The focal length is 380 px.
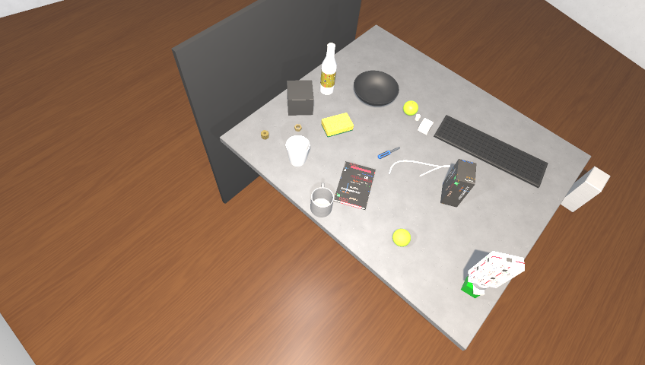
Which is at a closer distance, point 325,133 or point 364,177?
point 364,177

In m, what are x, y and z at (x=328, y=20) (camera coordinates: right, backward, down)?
(0.030, -1.770, -0.748)

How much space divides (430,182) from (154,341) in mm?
1402

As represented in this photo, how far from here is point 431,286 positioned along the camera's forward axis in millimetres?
1236

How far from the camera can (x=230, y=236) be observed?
2018mm

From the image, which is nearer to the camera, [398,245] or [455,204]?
[398,245]

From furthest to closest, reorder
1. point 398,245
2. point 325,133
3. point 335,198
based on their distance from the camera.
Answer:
point 325,133
point 335,198
point 398,245

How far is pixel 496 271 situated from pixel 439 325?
0.844ft

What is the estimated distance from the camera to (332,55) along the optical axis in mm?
1473

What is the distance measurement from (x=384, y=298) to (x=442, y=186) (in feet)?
2.447

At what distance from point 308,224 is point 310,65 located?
82.6cm

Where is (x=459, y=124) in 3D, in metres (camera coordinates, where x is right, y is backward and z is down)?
(0.560, -1.578, -0.239)

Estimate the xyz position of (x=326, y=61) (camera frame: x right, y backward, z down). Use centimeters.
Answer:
(1.6, -149.8, -47.0)

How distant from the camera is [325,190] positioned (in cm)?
131.8

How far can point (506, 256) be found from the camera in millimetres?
1025

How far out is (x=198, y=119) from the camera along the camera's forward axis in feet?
4.946

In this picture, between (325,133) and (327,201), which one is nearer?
(327,201)

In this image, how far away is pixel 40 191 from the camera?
2.081m

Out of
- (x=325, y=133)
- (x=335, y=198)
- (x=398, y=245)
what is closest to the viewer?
(x=398, y=245)

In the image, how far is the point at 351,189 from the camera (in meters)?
1.385

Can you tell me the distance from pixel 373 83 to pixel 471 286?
0.923 meters

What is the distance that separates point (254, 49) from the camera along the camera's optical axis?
1.501 m

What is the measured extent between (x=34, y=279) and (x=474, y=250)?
6.509 feet
